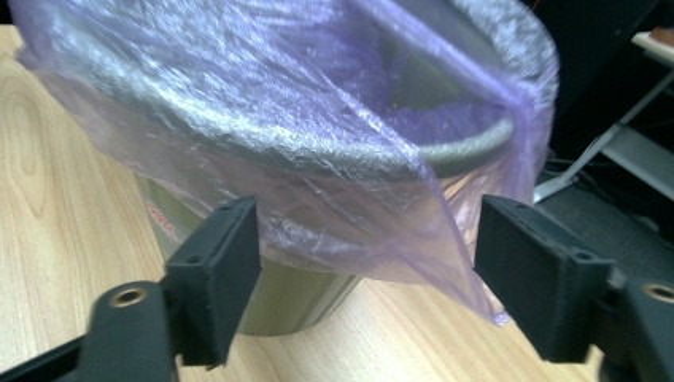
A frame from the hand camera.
Please report the distance between the lens and the spot at pixel <115, 174>.
approximately 0.31 m
Which is the closer of the two, the spot at pixel <72, 233> or the spot at pixel <608, 250>?
the spot at pixel <72, 233>
Checking: how far is the spot at pixel <652, 175> from my camera right now?
approximately 1.49 m
